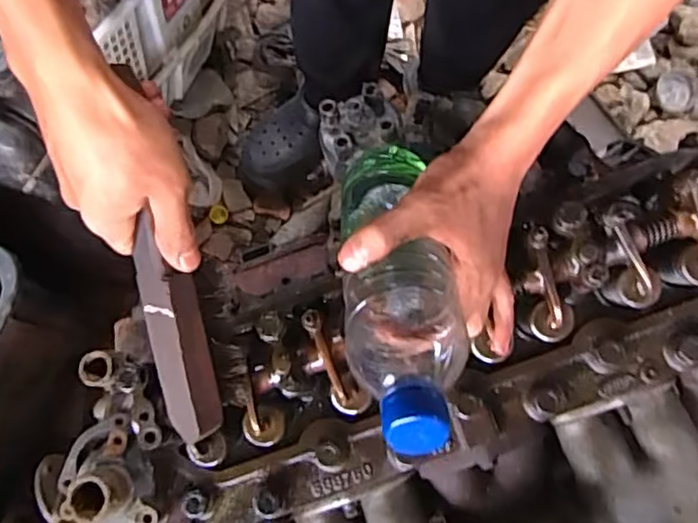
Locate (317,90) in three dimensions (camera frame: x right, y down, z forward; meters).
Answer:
(-0.053, -0.287, 1.062)

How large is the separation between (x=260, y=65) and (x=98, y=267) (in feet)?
1.48

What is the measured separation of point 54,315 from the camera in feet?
2.96

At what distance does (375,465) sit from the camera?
1.587 ft

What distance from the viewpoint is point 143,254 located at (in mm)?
395

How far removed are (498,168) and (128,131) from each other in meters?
0.21

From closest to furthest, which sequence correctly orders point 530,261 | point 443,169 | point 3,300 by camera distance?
point 443,169 < point 530,261 < point 3,300

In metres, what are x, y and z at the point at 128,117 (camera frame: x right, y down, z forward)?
(-0.116, -0.076, 0.334)

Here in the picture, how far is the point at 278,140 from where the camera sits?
1.07 m

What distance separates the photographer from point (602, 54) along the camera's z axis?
0.32m

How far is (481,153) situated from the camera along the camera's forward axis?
0.36 m

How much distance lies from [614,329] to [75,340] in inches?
31.52

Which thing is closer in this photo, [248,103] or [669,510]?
[669,510]

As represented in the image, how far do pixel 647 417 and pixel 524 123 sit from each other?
0.897 ft

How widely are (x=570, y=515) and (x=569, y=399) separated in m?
0.08

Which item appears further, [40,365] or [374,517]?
[40,365]

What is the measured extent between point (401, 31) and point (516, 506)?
0.92m

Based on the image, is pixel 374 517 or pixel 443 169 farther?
pixel 374 517

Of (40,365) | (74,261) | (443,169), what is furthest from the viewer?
(74,261)

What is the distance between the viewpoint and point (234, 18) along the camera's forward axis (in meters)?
1.19

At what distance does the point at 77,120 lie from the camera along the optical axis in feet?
1.08

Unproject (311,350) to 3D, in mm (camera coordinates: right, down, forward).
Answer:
(-26, 63, 445)

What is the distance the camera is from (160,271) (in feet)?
1.28
